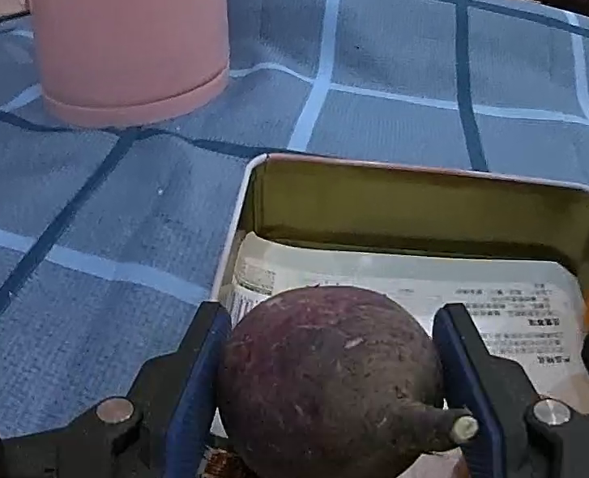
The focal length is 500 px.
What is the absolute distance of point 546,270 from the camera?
8.13 inches

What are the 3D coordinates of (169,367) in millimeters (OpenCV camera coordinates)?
(-25, 26, 95)

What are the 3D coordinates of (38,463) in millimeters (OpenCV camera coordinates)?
(-44, 39, 71)

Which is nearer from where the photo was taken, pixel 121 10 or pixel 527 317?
pixel 527 317

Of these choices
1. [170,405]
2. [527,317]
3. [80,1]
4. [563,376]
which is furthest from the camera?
[80,1]

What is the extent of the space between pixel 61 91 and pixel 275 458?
27.3 cm

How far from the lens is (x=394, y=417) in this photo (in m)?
0.09

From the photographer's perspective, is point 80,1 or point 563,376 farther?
point 80,1

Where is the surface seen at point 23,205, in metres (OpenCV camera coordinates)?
(-0.137, -0.014, 0.225)

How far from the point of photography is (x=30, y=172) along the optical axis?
0.24 m

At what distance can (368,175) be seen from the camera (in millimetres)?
193

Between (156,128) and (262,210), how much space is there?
117 mm

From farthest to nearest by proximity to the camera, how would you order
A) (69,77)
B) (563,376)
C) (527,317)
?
(69,77) > (527,317) > (563,376)

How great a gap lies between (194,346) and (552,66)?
367 mm

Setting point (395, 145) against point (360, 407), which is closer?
point (360, 407)

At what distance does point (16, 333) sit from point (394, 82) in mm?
295

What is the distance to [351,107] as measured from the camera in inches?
12.46

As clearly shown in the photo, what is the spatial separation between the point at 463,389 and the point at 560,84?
1.112ft

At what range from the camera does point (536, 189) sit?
187 mm

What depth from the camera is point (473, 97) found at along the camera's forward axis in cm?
33.5

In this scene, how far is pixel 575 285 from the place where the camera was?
200 mm

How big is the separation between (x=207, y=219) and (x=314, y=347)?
0.14m

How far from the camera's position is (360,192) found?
199 millimetres
